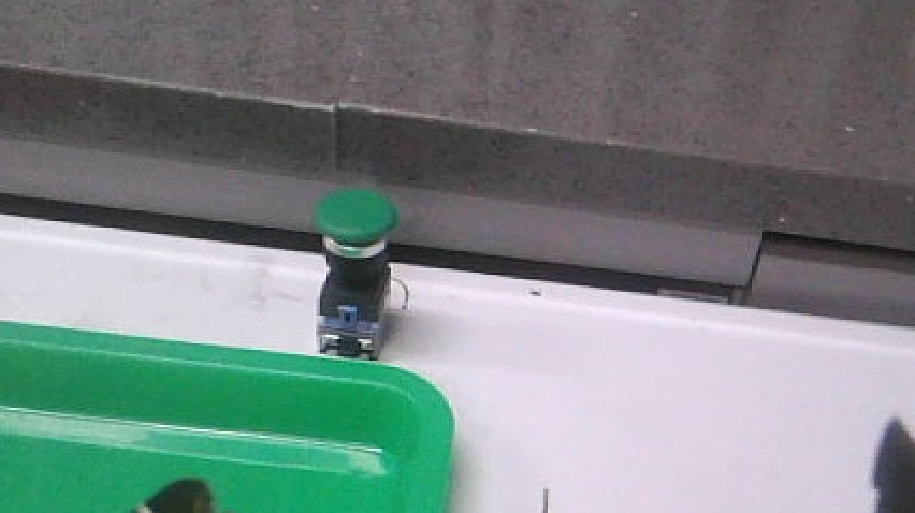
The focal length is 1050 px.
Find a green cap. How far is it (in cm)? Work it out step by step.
Location: (357, 217)
Edge pixels: (316, 217), (396, 217)
Apparent size = 396 - 316 = 80 px
Physical size ~ 3.6 cm
Distance from the camera = focal length * physical size / apparent size = 1050 * 3.6 / 80 = 47.2 cm
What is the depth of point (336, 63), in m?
0.558
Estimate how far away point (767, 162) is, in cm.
52.6
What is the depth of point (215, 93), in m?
0.520
